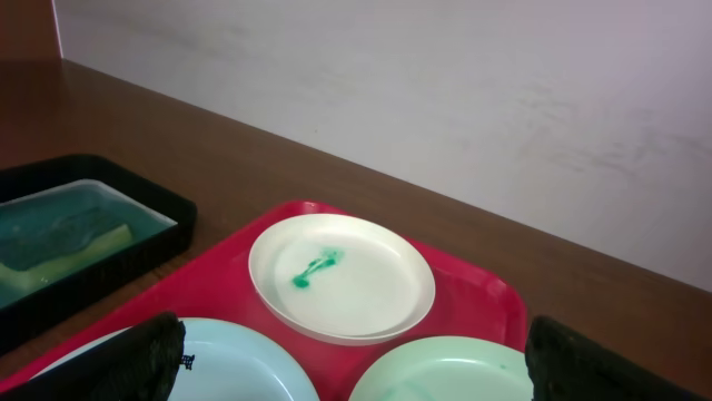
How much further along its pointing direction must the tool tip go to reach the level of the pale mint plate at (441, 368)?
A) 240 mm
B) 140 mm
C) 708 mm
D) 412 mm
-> B
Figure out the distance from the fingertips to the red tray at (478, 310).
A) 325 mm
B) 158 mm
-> A
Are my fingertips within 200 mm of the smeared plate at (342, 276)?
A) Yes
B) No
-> B
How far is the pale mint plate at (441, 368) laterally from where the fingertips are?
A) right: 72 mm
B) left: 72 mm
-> A
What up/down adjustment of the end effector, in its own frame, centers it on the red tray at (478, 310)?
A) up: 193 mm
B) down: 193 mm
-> B
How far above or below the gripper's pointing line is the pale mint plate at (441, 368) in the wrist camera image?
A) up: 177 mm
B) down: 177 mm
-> B
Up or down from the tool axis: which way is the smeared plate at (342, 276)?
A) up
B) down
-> B
